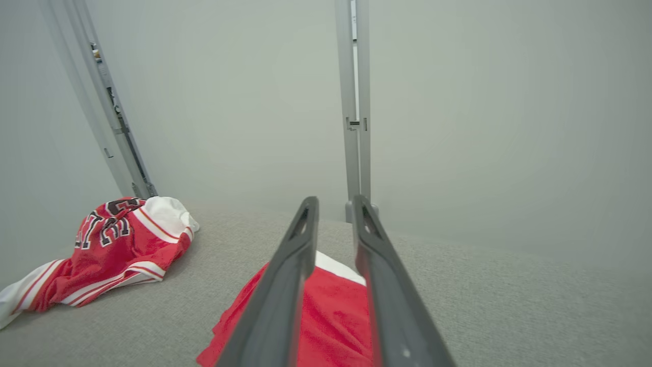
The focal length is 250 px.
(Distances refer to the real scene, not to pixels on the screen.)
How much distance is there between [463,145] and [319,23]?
0.471 m

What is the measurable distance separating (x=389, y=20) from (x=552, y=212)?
1.945 ft

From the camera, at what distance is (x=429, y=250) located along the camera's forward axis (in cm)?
39.0

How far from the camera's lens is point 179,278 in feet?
1.190

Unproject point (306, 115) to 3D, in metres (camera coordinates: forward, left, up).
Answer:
(0.748, 0.057, 0.201)

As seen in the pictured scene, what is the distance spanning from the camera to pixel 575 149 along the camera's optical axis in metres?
0.521

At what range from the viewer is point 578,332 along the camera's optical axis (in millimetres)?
245

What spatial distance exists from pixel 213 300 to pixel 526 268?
0.423 m

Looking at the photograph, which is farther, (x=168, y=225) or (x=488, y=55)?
(x=488, y=55)

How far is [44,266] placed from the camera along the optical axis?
351 millimetres

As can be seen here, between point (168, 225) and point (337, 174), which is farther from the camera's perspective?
point (337, 174)

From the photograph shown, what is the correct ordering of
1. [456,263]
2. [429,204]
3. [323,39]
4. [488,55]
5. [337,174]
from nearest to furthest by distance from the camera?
[456,263]
[488,55]
[323,39]
[429,204]
[337,174]

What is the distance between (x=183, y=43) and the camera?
0.810m

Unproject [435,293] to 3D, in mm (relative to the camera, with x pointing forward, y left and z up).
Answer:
(304, -133, -134)

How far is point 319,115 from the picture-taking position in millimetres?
734

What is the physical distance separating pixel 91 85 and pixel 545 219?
1.558m

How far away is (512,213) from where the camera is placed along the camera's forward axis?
62.8 cm

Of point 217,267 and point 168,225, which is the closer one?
point 217,267

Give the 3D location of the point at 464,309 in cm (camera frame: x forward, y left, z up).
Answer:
(28.2, -15.7, -14.2)

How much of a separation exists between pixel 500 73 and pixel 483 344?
528mm

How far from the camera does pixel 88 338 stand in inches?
11.31

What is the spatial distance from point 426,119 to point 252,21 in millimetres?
545

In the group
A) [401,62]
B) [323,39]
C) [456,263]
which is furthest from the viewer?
[323,39]
